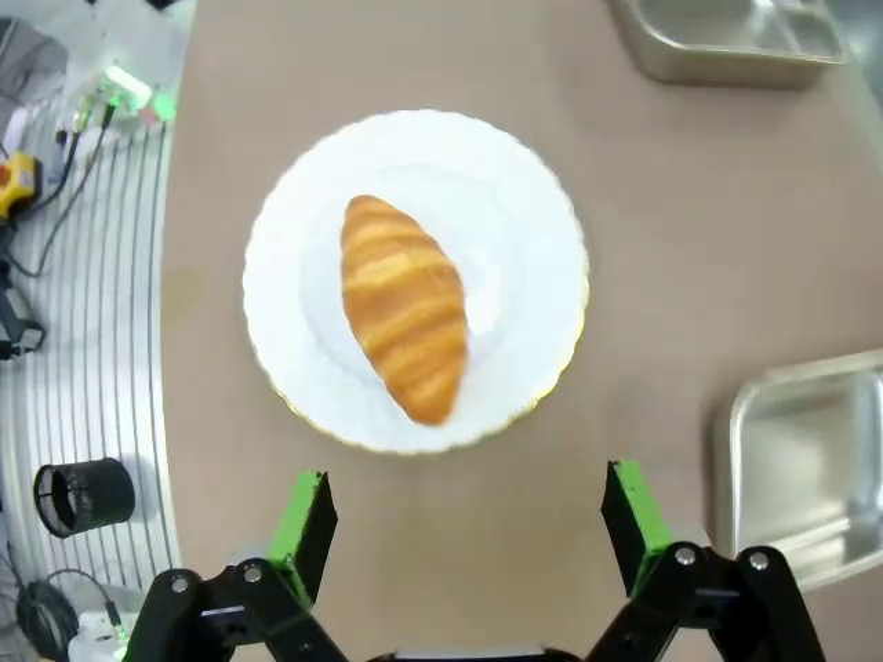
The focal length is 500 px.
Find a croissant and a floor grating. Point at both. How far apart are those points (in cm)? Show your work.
Croissant: pixel (403, 324), depth ≈ 27.0 cm
Floor grating: pixel (69, 317), depth ≈ 53.1 cm
Difference across the image ≈ 47.5 cm
Depth difference = 53.1 - 27.0 = 26.1 cm
Distance = sqrt(difference across the image^2 + depth difference^2) = sqrt(47.5^2 + 26.1^2) = 54.2 cm
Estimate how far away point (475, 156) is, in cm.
31.2
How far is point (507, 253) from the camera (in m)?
0.305
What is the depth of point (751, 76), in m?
0.280
